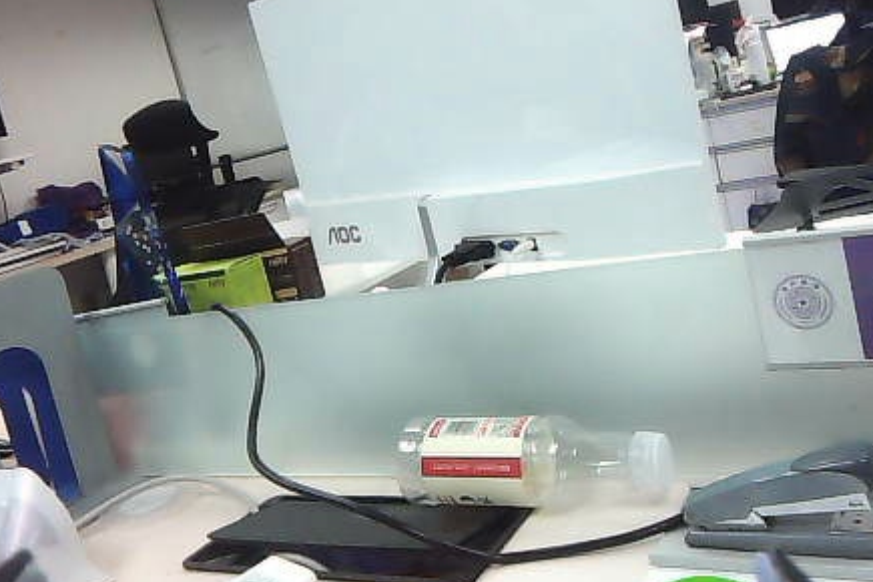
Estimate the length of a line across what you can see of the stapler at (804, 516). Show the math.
Real size ≈ 5.7 cm
Endpoints: (803, 555), (807, 454)
Size in the image = √((807 − 803)² + (555 − 454)²) = 101 px
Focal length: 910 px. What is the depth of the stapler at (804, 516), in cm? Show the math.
Distance = focal length × real size / size in the image = 910 × 5.7 / 101 = 51.4 cm
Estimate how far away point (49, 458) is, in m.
0.914
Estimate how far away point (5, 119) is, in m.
4.045
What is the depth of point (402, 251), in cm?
97.4
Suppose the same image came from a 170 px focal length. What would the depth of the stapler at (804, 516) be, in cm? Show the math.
Distance = focal length × real size / size in the image = 170 × 5.7 / 101 = 9.6 cm
